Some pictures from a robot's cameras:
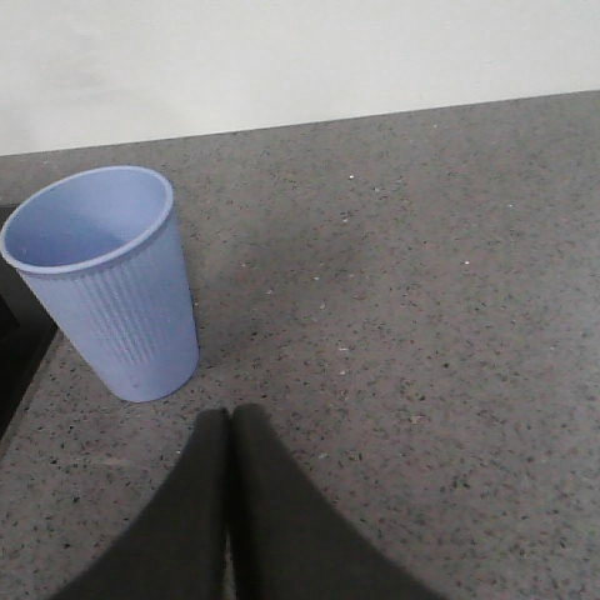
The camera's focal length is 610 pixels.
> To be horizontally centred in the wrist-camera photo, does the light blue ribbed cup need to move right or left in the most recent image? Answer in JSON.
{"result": "right"}
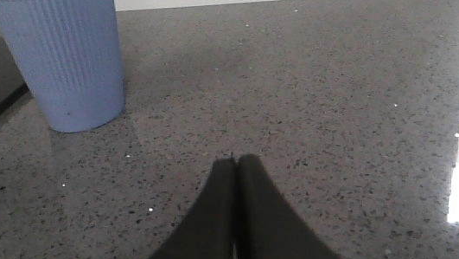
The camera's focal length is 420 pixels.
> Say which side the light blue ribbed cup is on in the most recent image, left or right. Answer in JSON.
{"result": "left"}
